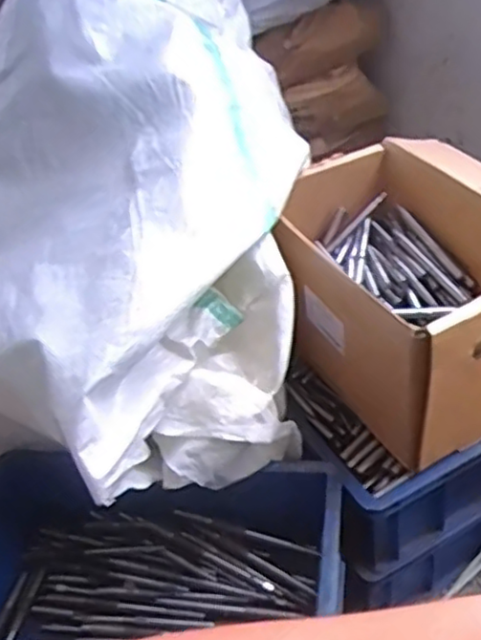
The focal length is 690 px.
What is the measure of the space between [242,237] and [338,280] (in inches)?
4.38

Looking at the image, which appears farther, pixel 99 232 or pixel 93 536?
pixel 93 536

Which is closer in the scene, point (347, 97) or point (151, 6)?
point (151, 6)

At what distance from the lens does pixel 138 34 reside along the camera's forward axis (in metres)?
0.750

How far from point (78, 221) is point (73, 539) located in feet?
1.214

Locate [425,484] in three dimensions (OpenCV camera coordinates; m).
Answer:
(0.193, 0.173, 0.701)

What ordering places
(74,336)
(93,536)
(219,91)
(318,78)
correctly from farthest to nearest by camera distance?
1. (318,78)
2. (93,536)
3. (219,91)
4. (74,336)

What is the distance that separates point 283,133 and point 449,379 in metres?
0.331

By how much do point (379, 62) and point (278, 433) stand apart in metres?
1.049

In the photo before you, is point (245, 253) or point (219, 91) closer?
point (245, 253)

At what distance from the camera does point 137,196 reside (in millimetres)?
656

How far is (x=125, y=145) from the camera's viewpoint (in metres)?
0.695

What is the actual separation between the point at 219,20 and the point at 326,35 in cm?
46.6

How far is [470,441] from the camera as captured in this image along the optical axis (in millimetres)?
716

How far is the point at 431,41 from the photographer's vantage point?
1.317 m

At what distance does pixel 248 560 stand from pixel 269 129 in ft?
1.571

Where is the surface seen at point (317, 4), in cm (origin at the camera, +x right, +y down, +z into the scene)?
(14.4, -57.6, 126.7)

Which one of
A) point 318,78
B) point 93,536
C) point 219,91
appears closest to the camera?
point 219,91

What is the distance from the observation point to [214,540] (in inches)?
30.41

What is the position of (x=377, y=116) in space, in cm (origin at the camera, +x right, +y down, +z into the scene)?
(29.9, -44.3, 149.2)

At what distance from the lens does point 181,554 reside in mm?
767

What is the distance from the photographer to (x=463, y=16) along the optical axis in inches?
49.04

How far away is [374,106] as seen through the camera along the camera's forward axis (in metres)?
1.469
